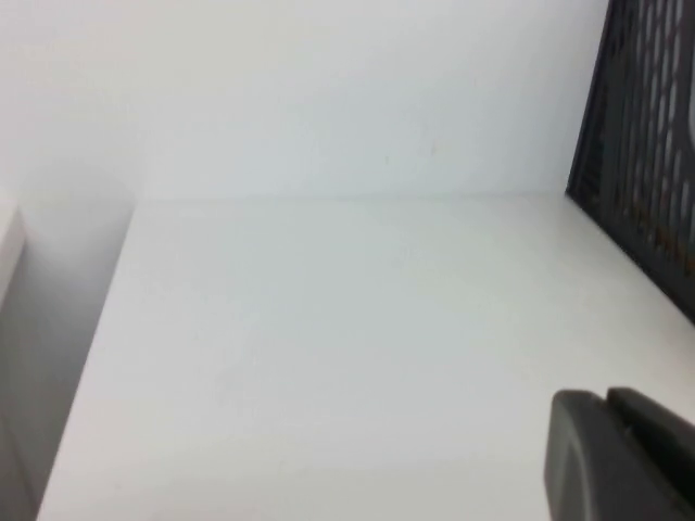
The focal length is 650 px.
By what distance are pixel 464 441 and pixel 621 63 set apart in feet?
1.220

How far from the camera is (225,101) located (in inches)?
22.54

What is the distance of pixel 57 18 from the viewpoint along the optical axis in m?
0.527

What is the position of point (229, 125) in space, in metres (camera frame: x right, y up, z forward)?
(-0.101, 0.128, 0.584)

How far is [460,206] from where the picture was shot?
2.082ft

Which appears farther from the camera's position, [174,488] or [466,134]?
[466,134]

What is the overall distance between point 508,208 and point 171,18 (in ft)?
1.137

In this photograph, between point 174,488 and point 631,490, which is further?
point 174,488

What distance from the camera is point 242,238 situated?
56.9cm

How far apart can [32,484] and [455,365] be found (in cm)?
58.1

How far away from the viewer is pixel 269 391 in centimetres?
40.3

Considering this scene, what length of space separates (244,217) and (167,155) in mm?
87

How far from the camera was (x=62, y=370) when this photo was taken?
69.1cm

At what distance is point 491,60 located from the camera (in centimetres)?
57.9

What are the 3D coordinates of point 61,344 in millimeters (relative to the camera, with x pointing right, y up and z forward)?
(-288, -77, 676)

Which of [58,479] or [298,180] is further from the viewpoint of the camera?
[298,180]

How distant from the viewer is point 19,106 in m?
0.556

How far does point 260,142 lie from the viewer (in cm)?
59.6

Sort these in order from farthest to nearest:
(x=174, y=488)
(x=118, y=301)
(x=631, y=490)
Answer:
(x=118, y=301)
(x=174, y=488)
(x=631, y=490)

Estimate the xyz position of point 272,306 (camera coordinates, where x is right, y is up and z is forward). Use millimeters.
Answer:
(-52, -28, 481)

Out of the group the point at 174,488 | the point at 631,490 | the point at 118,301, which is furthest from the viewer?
the point at 118,301

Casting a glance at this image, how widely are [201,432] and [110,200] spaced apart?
312mm

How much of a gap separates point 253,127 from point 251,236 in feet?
0.325
